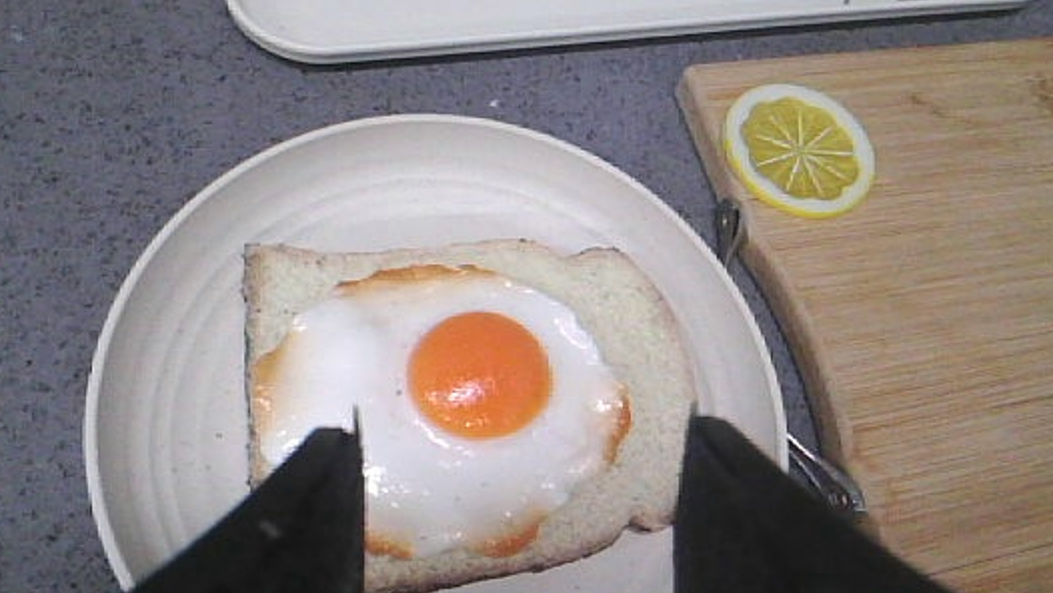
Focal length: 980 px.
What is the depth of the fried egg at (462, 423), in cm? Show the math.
True span: about 9.0 cm
Edge pixels: (320, 300), (557, 506)
Span in the image = sqrt((557 - 320)^2 + (506 - 300)^2) = 314 px
Distance = focal length * true span / span in the image = 980 * 9.0 / 314 = 28.1 cm
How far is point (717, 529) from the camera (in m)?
0.102
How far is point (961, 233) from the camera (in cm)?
36.0
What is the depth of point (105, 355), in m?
0.265
